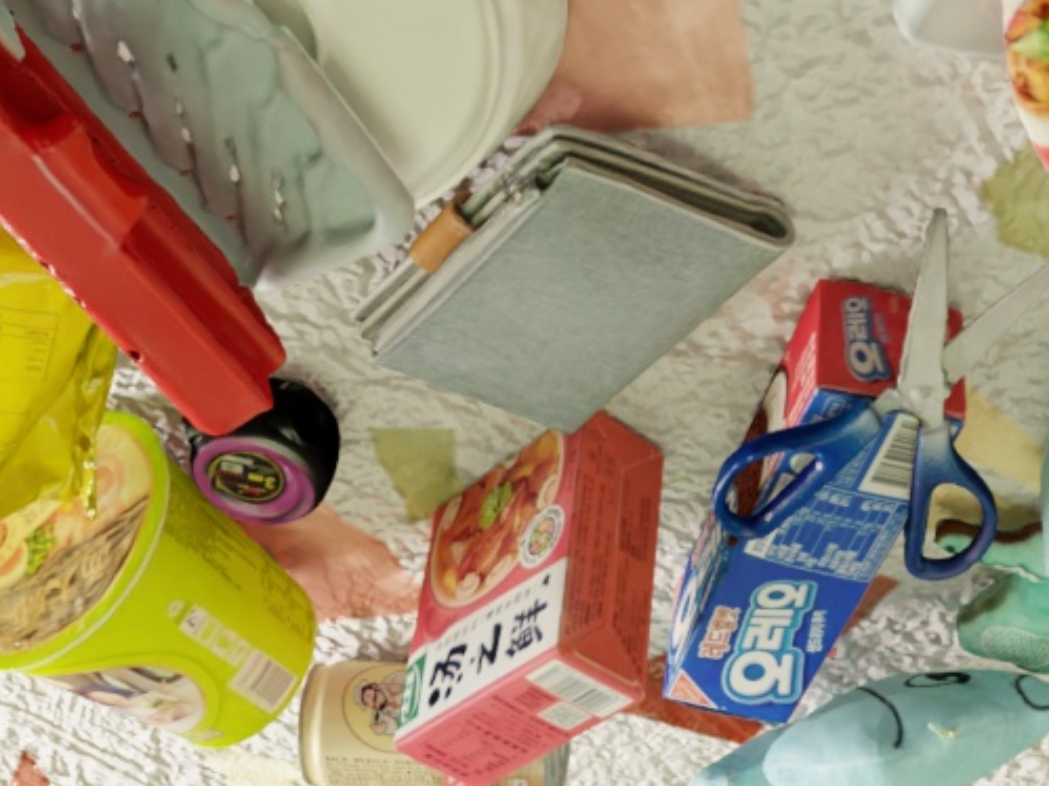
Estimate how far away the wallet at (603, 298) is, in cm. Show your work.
Opposite edges: (363, 337), (792, 220)
Actual size ≈ 15.4 cm
Size in pixels = √((792 - 363)² + (337 - 220)²) = 445 px
Focal length ≈ 1930 px
Distance from the camera = focal length × actual size / size in pixels = 1930 × 15.4 / 445 = 66.8 cm
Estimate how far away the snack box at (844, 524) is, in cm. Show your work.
Opposite edges: (887, 288), (732, 716)
Actual size ≈ 17.3 cm
Size in pixels = √((887 - 732)² + (716 - 288)²) = 455 px
Distance from the camera = focal length × actual size / size in pixels = 1930 × 17.3 / 455 = 73.4 cm
